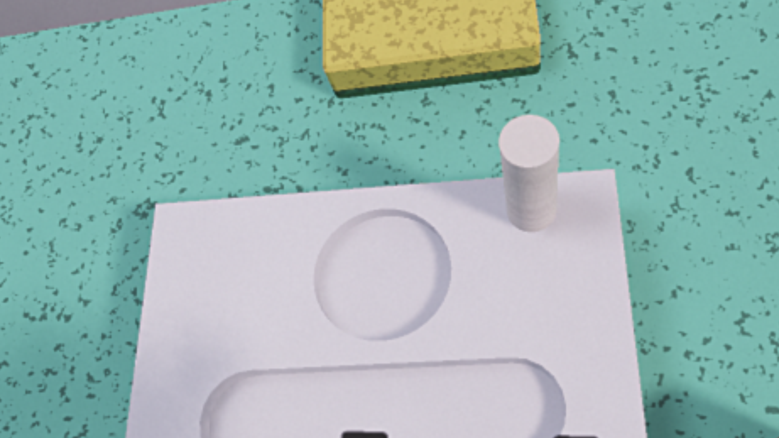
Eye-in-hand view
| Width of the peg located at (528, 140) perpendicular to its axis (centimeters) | 1.8 |
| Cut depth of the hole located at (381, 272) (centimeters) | 0.7 |
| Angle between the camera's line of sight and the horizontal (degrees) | 64 |
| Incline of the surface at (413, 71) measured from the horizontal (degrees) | 88 |
